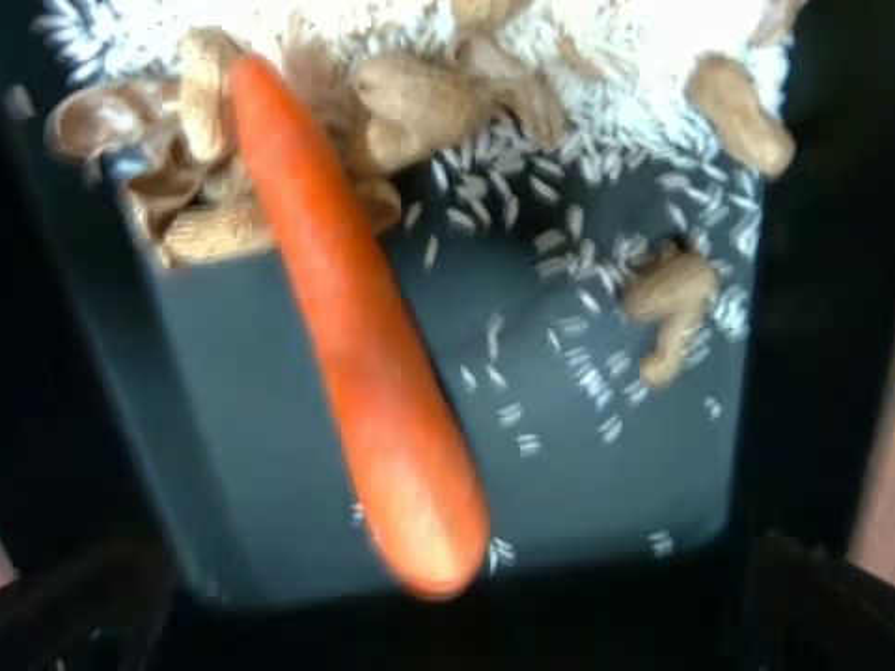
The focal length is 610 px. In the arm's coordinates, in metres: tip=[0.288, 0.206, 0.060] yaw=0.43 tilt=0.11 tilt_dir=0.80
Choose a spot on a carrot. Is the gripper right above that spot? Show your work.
Carrot: at (409, 463)
Spot straight below the gripper: (441, 424)
Offset right in the image ≈ -0.007 m
Offset up in the image ≈ -0.007 m
Image right, in the arm's axes = (cos(yaw), sin(yaw)) = (cos(0.43), sin(0.43)) = (0.909, 0.417)
Image up, in the arm's axes = (-sin(yaw), cos(yaw)) = (-0.417, 0.909)
Move = offset right × image right + offset up × image up = -0.007 × (0.909, 0.417) + (-0.007) × (-0.417, 0.909) = (-0.003, -0.009) m
New position = tip + move = (0.288, 0.206) + (-0.003, -0.009) = (0.285, 0.197) m
Length of the move = √((-0.003)² + (-0.009)²) = 0.009 m
Lined up (within 0.02 m)? 0.009 < 0.02, so yes
